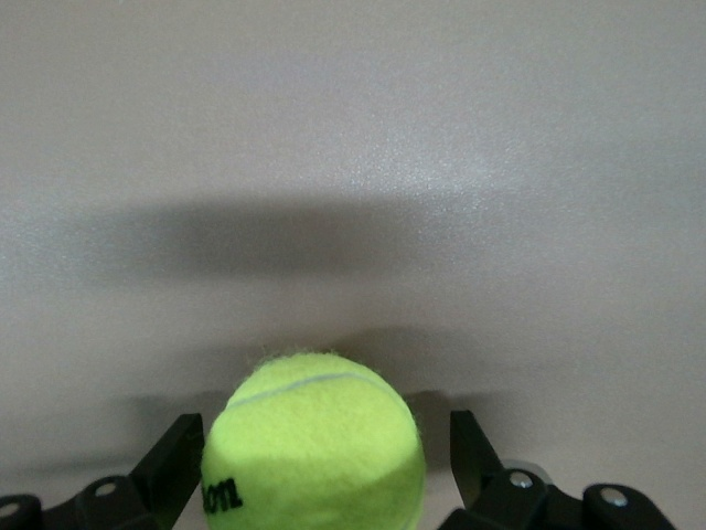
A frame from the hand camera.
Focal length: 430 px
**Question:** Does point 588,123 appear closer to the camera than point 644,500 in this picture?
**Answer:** No

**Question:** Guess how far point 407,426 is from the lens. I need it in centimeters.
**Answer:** 12.3

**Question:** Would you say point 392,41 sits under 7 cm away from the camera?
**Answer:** No

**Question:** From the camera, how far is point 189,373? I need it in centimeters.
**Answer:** 16.3

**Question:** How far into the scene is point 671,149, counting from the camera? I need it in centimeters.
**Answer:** 15.3

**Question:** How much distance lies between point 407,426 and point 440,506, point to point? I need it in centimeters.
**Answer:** 7.0

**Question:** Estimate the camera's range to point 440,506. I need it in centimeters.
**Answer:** 16.9

